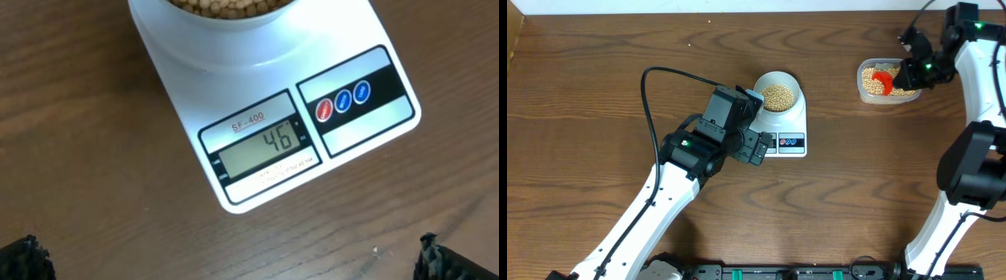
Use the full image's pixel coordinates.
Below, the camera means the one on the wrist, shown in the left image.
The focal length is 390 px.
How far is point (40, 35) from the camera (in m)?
0.29
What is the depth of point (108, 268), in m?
0.27
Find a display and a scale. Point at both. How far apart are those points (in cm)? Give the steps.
Display: pixel (262, 140), depth: about 25.8 cm
Scale: pixel (197, 94), depth: about 25.7 cm
Difference across the image: about 5.3 cm
Depth difference = 25.8 - 25.7 = 0.1 cm
Total distance = sqrt(difference across the image^2 + depth difference^2) = sqrt(5.3^2 + 0.1^2) = 5.3 cm
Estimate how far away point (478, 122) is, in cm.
27.9
